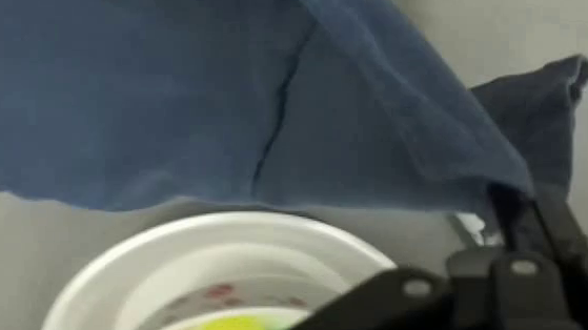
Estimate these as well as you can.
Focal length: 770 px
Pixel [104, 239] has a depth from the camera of 444mm.
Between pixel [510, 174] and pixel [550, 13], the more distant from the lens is pixel [550, 13].
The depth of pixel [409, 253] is 459mm.
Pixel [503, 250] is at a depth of 136mm.
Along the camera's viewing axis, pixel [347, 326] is 111mm out.
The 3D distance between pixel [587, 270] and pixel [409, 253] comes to 339mm.
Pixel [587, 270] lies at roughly 123mm from the camera.
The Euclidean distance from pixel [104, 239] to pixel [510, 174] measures 324mm.
